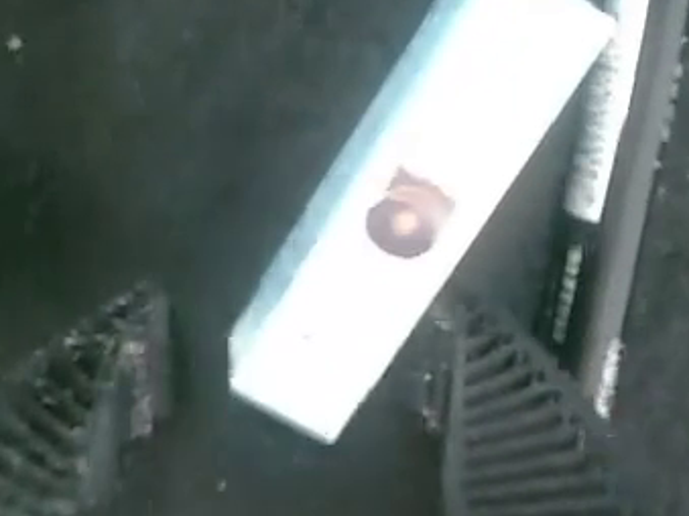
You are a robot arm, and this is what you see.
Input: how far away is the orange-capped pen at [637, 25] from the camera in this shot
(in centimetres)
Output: 11.6
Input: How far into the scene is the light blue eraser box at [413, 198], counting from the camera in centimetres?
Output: 11.0
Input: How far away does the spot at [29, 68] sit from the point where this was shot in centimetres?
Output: 11.6
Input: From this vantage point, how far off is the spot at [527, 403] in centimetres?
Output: 10.8
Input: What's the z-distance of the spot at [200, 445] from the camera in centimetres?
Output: 13.5
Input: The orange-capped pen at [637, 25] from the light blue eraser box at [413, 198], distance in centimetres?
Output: 3.5
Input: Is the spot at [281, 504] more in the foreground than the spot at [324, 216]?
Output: no
